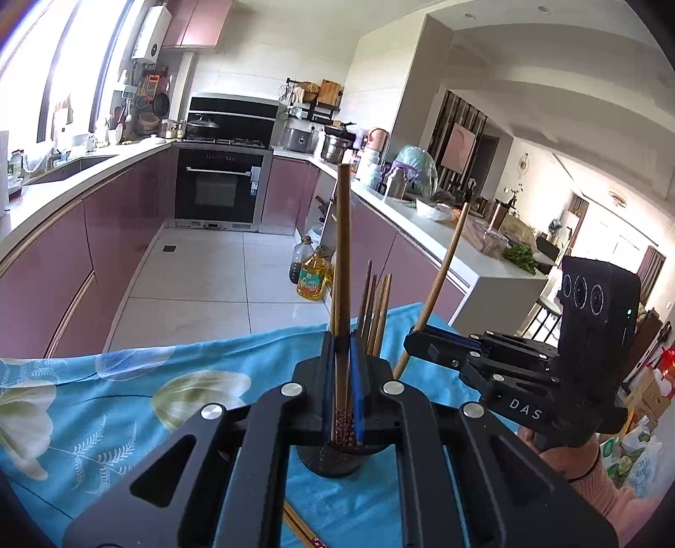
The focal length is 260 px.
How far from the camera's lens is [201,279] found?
1.578 m

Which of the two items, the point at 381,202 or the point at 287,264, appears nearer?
the point at 381,202

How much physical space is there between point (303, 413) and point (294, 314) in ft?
5.031

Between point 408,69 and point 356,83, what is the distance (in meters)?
0.907

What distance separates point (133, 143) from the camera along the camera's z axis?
1.407 meters

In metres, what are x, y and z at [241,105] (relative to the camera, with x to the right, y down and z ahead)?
(-0.964, -1.623, 2.015)

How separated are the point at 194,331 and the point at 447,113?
3.879m

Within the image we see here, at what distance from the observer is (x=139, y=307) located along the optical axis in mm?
1173

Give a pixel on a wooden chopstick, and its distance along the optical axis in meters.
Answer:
(343,270), 0.123 meters

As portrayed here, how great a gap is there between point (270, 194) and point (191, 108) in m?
1.248

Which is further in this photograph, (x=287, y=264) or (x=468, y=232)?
(x=287, y=264)

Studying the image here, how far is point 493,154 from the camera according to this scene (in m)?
3.679

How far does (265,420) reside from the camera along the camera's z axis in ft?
0.211

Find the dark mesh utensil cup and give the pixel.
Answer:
[333, 462]

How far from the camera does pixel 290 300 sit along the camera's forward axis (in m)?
1.683

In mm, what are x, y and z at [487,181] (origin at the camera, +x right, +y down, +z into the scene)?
(2606, -1615, 3865)

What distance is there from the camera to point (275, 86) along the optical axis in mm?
2110

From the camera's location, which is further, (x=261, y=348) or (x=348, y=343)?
(x=261, y=348)

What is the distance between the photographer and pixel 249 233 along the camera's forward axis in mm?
2326
